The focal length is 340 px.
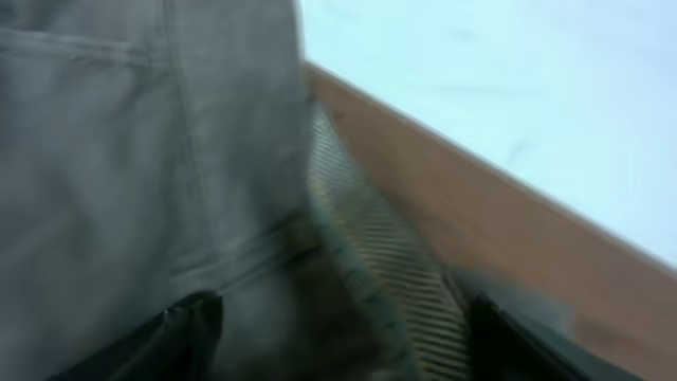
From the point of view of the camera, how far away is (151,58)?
9.8 cm

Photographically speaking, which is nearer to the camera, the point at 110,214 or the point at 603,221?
the point at 110,214

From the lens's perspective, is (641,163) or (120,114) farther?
(641,163)

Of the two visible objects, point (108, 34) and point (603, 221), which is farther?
point (603, 221)

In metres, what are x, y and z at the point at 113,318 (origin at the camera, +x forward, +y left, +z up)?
(0.084, 0.056, -0.031)

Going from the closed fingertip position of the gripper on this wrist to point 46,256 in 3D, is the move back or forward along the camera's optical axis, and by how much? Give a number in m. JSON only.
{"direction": "back", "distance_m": 0.019}

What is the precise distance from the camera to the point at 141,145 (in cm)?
9.2

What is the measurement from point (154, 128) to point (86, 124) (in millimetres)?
16

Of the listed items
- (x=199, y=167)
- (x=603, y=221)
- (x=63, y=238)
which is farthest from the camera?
(x=603, y=221)

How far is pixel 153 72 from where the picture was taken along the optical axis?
3.84 inches

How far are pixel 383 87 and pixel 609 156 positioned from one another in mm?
135

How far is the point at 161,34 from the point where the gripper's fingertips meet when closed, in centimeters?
9.6

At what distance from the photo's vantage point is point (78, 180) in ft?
0.27

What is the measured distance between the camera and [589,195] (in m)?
0.20

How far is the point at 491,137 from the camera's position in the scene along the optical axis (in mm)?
211

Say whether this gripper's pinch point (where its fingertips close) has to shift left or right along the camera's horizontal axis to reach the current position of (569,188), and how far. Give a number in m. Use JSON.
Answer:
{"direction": "right", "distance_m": 0.140}

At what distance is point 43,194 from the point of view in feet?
0.26

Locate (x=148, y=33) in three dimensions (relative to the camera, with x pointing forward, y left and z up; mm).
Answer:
(100, 57, 46)

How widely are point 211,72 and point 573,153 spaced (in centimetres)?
19.4

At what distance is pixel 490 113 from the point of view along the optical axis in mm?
202

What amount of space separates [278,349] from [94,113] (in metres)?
0.08

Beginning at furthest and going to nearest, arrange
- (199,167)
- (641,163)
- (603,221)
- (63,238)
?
(603,221) → (641,163) → (199,167) → (63,238)

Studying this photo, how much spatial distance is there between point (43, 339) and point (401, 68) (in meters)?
0.20

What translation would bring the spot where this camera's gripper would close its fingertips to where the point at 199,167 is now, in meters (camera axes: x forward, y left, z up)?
(0.007, 0.041, 0.041)

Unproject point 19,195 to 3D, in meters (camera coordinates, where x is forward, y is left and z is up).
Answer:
(0.076, 0.072, -0.001)

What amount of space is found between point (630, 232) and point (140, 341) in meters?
0.25

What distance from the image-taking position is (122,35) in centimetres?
9.6
